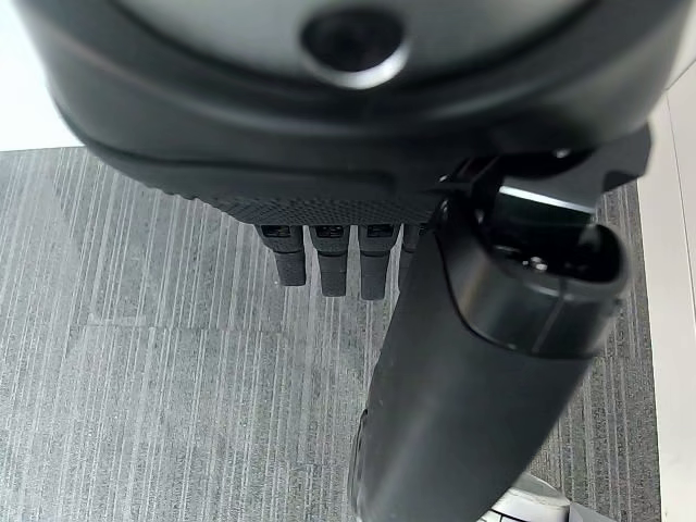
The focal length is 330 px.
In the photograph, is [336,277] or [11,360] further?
[11,360]

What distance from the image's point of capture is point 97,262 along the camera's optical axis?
0.58m

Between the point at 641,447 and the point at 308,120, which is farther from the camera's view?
the point at 641,447

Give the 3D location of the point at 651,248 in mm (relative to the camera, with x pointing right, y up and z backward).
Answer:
(478, 44, -543)

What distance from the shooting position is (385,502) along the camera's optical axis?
0.09m

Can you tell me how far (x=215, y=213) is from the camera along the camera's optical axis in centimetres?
58.0

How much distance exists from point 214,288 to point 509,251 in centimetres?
57.2

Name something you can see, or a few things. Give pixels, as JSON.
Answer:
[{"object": "floor", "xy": [131, 358]}]

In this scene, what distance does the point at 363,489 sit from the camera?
99 mm

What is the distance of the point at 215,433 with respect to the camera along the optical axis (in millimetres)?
526

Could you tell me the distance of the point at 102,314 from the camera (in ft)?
1.86

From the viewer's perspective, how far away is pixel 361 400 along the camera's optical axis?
51.6cm

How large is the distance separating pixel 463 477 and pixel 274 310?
0.50 m

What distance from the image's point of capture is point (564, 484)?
1.703 ft

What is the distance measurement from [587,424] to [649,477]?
0.389 ft

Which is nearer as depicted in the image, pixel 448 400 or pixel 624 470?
pixel 448 400

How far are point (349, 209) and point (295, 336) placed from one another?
481 millimetres

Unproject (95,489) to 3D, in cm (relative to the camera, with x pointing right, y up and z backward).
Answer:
(-43.7, -35.0, -52.8)
